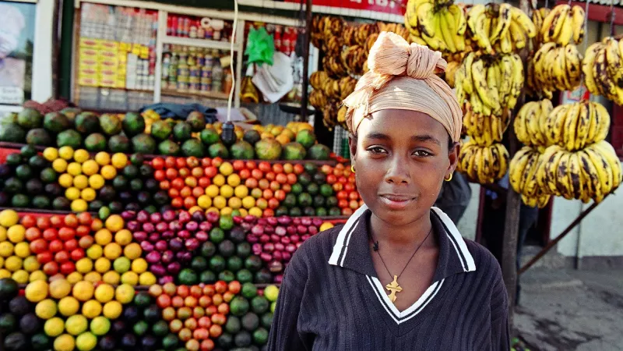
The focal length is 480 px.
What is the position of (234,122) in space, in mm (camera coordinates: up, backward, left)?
(613, -5535, 890)

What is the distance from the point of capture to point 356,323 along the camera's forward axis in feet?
4.10

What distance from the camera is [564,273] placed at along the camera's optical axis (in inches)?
256

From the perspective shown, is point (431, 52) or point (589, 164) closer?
point (431, 52)

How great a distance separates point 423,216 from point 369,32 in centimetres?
431

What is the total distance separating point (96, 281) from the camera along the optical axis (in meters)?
3.25

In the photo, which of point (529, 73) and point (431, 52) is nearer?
point (431, 52)

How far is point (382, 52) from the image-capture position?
119 centimetres

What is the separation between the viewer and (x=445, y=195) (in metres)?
5.25

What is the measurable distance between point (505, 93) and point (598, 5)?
181 inches

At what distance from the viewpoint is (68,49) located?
20.6 ft

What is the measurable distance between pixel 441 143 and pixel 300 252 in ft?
1.67

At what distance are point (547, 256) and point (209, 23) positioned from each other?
5.66 m

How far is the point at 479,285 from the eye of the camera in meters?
1.32

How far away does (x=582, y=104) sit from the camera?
116 inches

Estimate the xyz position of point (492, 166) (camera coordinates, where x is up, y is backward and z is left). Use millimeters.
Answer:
(62, -3355, -1261)

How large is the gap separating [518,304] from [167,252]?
4.03 meters

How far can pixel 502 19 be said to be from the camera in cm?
296

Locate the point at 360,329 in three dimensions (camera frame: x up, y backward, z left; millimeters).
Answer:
(-396, -1240, -127)

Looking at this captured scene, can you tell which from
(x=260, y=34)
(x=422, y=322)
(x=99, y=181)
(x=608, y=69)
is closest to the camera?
(x=422, y=322)

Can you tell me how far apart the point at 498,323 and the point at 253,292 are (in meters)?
2.26

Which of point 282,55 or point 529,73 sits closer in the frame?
point 529,73

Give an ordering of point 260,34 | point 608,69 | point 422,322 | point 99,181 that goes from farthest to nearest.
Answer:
point 260,34 → point 99,181 → point 608,69 → point 422,322
